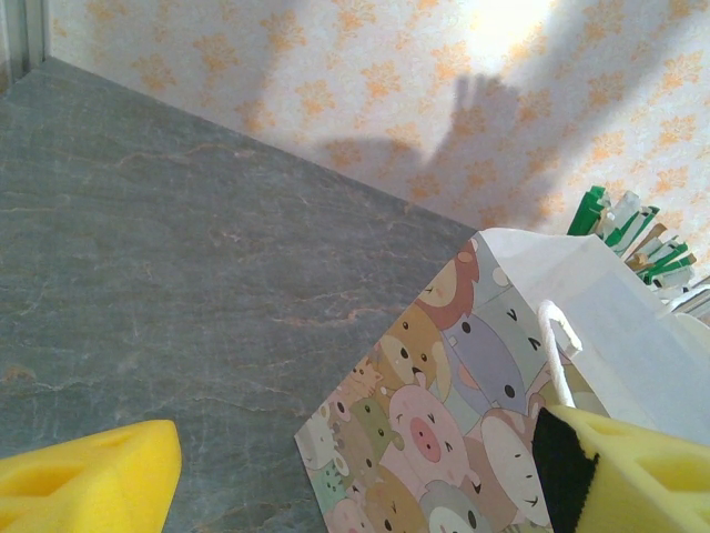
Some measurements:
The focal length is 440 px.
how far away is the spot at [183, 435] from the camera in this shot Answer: 34.9cm or so.
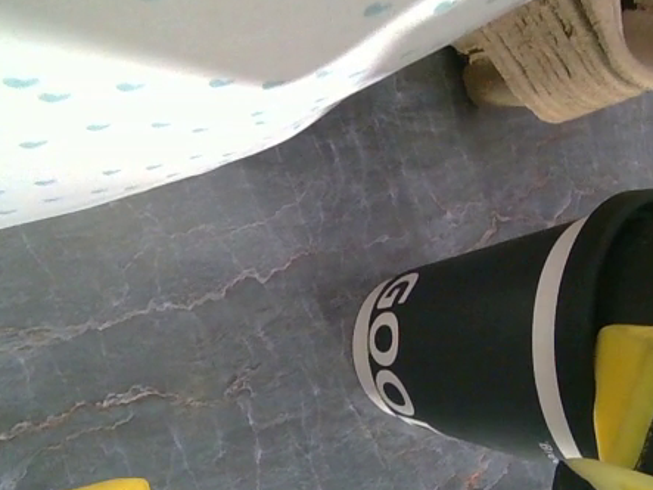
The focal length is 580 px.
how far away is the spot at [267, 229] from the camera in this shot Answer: 21.6cm or so.
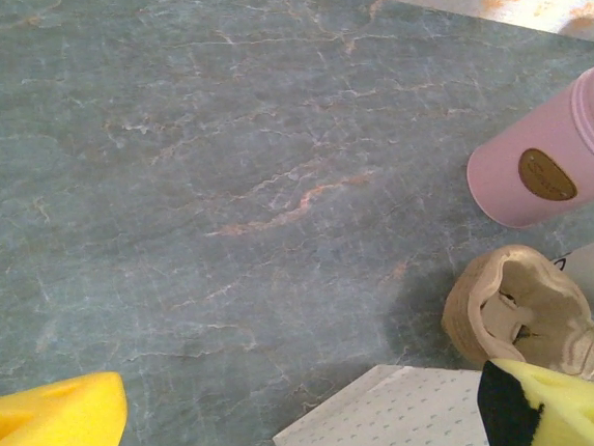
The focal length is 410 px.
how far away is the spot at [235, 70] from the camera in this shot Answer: 41.9cm or so.
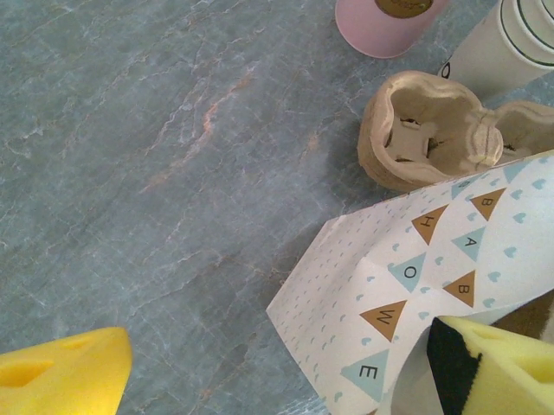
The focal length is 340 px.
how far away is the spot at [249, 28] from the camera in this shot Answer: 38.0cm or so.
